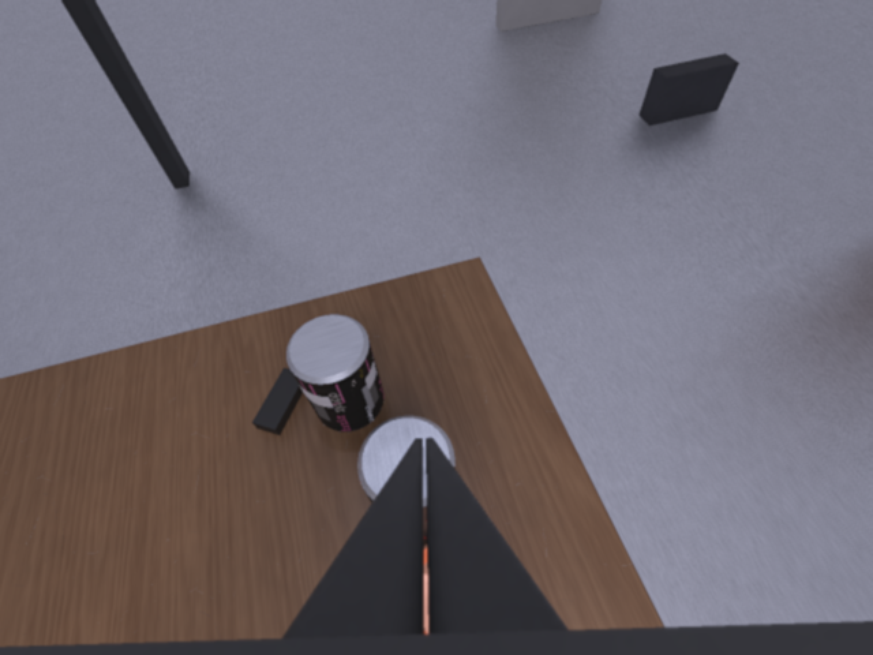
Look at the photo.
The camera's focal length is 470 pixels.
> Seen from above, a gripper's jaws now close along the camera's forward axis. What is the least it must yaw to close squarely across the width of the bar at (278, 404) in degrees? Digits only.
72
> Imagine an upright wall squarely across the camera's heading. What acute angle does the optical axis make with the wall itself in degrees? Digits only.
36
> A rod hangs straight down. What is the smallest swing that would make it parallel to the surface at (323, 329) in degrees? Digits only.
90
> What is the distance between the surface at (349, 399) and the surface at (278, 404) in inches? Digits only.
4.2
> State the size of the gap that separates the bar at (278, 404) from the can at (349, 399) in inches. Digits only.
0.7
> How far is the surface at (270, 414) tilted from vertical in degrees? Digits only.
90
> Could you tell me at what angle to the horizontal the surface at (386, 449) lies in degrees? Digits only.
0
